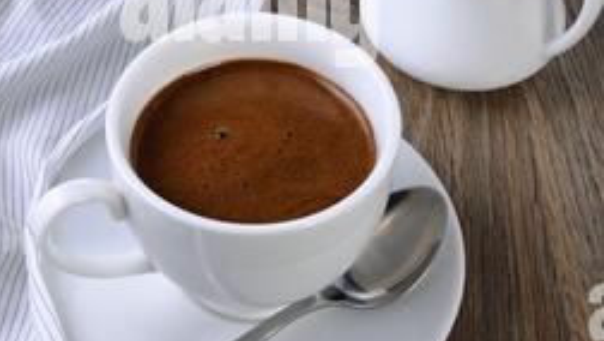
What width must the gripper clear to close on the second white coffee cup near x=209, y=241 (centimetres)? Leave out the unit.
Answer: 10.0
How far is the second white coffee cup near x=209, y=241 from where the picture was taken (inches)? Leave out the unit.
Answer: 29.1
